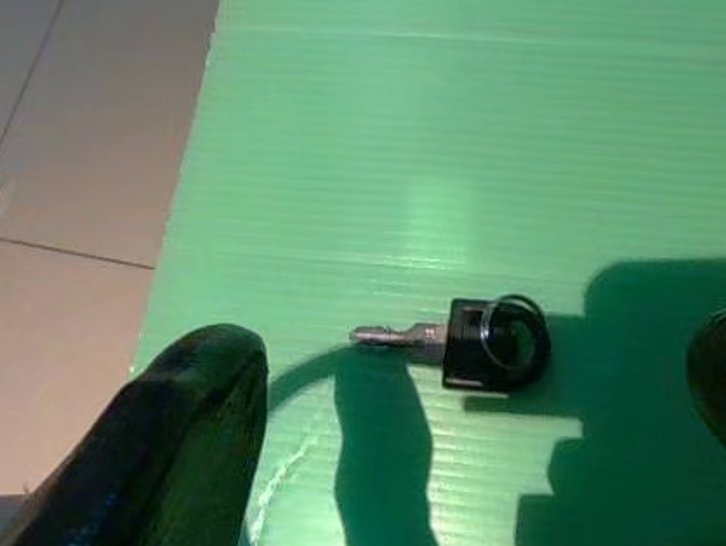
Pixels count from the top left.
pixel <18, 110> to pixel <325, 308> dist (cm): 87
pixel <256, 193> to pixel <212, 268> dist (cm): 2
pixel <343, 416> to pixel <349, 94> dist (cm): 7
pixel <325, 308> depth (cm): 15
